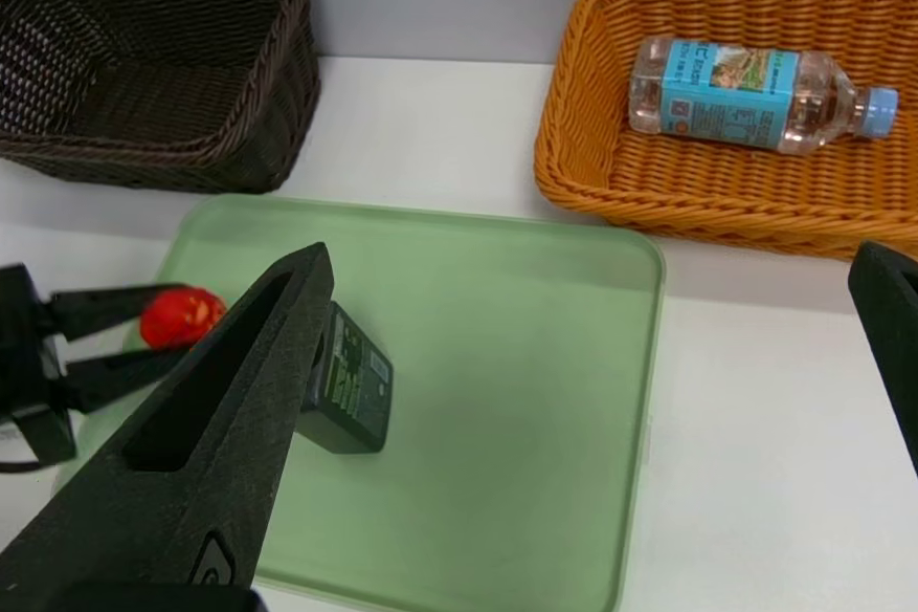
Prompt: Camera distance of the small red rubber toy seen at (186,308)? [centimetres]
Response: ~38.3 cm

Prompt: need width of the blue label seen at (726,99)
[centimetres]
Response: ~8.3 cm

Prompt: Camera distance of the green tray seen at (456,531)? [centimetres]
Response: ~40.8 cm

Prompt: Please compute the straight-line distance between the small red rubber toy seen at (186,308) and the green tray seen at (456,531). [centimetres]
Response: ~20.3 cm

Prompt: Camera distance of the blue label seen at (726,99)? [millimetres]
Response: ~451 mm

